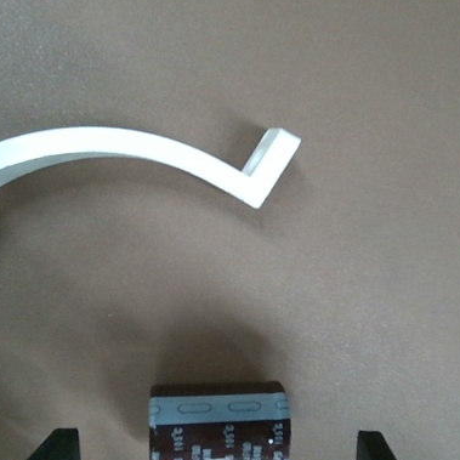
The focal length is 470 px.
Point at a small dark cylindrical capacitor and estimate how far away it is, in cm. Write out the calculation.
Location: (217, 429)
Endpoints: (149, 431), (290, 425)
Apparent size = √((290 − 149)² + (431 − 425)²) = 141 px
True size ≈ 4.3 cm
Distance from the camera = focal length × true size / apparent size = 470 × 4.3 / 141 = 14.3 cm
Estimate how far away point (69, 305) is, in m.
0.16
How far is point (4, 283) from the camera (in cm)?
15.1
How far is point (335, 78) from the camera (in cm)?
16.1
